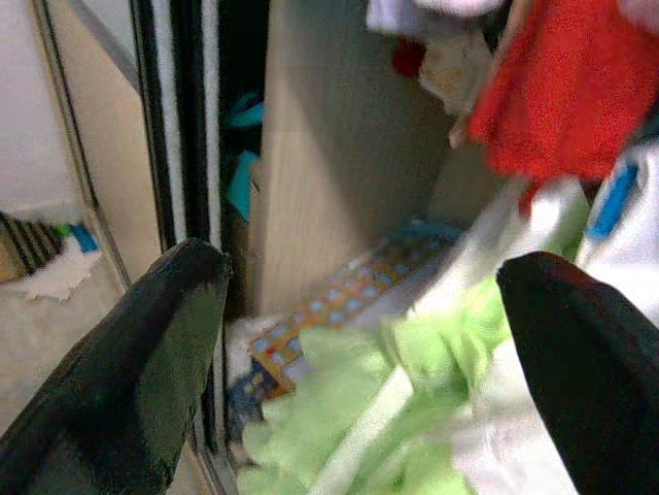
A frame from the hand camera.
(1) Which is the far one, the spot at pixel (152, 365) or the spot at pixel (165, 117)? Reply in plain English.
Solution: The spot at pixel (165, 117).
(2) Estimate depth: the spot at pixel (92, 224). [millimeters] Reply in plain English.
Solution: The spot at pixel (92, 224) sits about 1173 mm away.
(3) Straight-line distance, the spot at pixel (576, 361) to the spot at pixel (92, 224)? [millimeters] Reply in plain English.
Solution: Estimated: 1312 mm.
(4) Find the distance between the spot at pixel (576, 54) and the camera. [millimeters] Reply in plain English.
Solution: 154 mm, roughly.
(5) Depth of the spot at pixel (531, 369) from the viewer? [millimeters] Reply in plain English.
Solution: Roughly 89 mm from the viewpoint.
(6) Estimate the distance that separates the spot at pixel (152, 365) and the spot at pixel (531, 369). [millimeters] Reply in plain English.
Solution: Looks like 74 mm.
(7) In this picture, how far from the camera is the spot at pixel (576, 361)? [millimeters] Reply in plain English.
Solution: Estimated at 73 mm.
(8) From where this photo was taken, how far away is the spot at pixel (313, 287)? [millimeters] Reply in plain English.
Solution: Maybe 725 mm.
